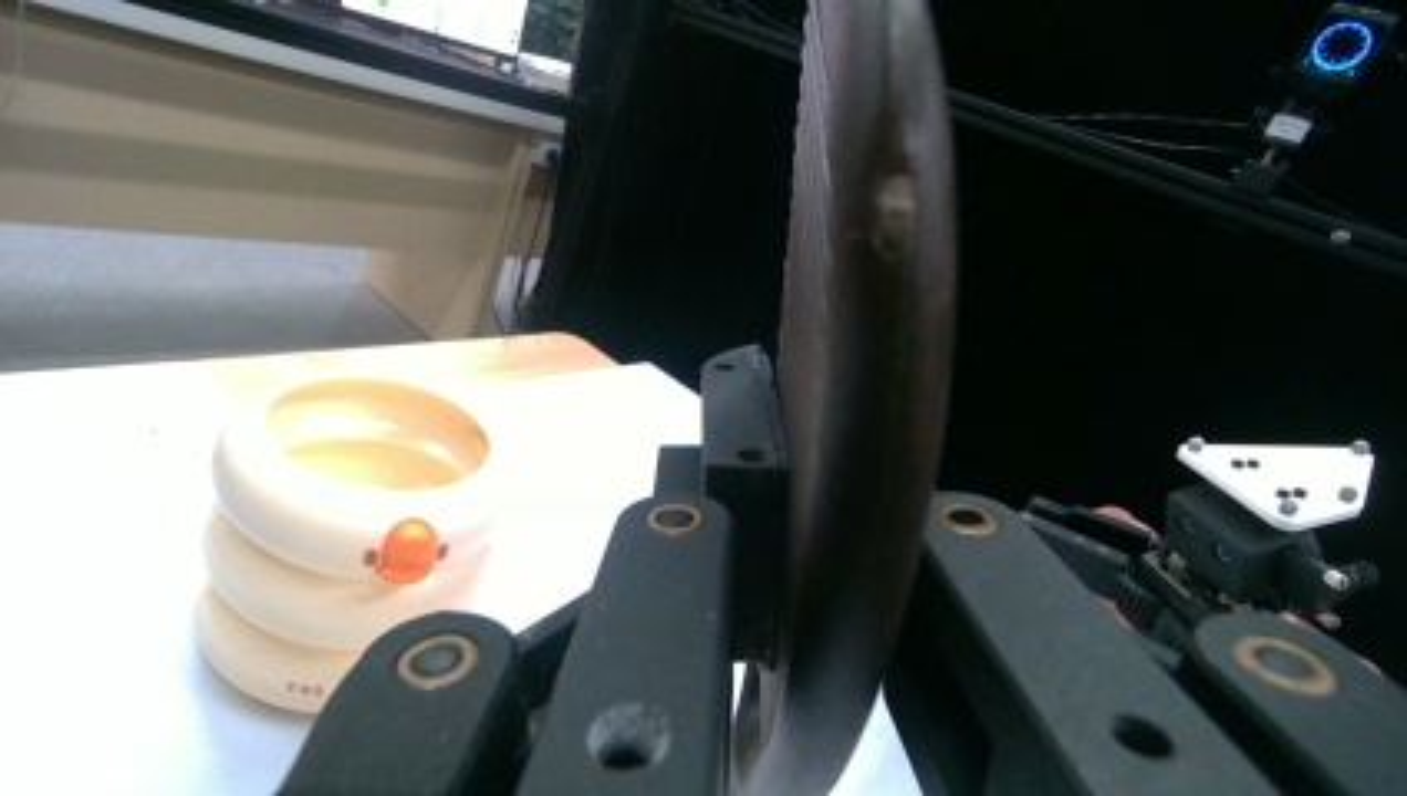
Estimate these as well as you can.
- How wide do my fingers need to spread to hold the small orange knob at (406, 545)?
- 18 mm.
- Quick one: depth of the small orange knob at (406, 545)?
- 228 mm.
